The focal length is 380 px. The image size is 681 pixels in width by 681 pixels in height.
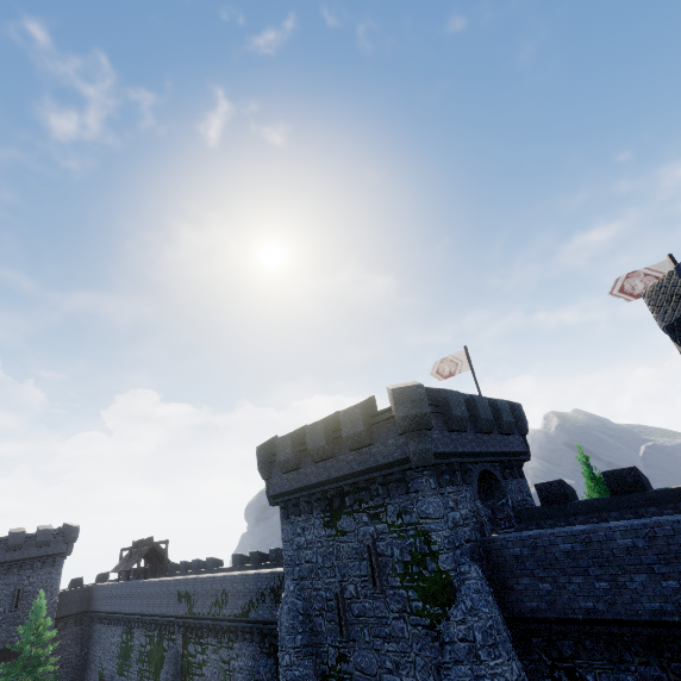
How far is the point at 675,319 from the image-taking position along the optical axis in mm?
10034

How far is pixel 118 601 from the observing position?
41052mm

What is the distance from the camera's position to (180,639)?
3167 centimetres

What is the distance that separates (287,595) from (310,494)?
4923mm

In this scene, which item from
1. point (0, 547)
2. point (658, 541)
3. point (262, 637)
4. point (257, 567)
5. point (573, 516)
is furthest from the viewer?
point (0, 547)

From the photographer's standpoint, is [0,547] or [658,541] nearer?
[658,541]

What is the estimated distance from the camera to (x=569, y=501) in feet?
57.2

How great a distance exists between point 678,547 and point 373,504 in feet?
33.2

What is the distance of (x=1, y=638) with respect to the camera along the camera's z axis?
40.1 m

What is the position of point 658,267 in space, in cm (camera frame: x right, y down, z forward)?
(1534, -346, 1806)

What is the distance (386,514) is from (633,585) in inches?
327

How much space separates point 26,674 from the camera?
34.2 m

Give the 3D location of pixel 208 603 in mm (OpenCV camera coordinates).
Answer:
(-9657, 19429, 28862)

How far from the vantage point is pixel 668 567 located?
11.7 meters

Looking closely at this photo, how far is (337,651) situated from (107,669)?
1572 inches

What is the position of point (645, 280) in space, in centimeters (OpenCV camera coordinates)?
(1481, -285, 1821)

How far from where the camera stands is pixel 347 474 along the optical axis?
17324 millimetres

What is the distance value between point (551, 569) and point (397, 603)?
5.81m

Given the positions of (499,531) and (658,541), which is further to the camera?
(499,531)

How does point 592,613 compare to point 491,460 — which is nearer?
point 592,613

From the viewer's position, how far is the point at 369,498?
1659cm

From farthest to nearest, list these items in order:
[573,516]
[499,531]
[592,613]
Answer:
[499,531], [573,516], [592,613]

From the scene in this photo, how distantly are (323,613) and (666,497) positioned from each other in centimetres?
1489
